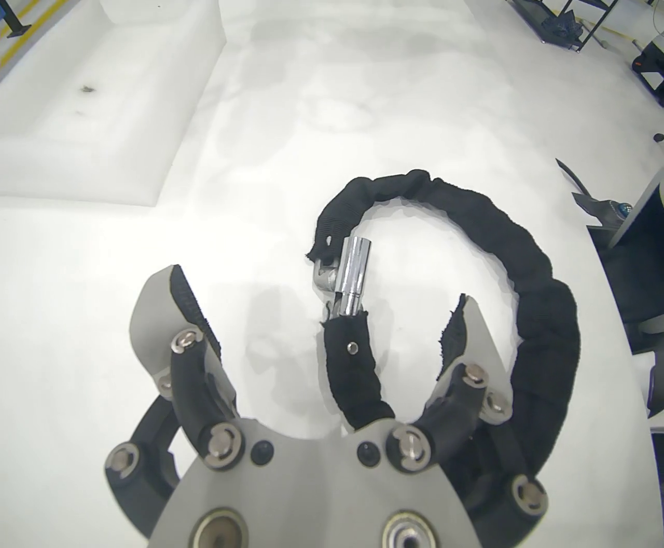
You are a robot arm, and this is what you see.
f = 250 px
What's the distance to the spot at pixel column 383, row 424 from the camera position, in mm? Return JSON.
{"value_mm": 64}
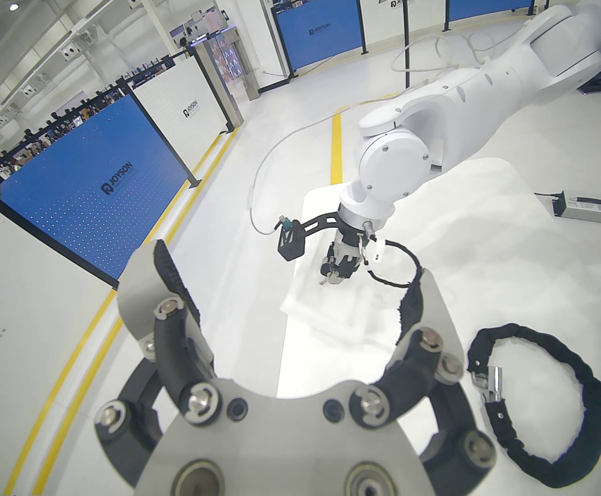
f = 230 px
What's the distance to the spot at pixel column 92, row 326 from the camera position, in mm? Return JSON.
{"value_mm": 1832}
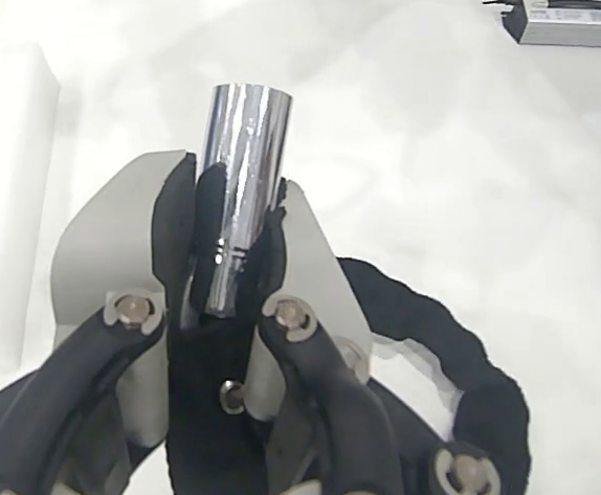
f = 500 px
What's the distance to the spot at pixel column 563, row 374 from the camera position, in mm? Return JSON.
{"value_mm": 290}
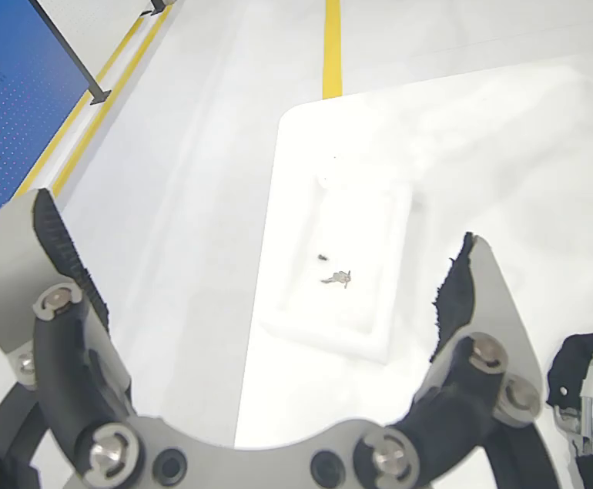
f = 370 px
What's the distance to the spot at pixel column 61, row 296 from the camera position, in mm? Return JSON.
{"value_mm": 81}
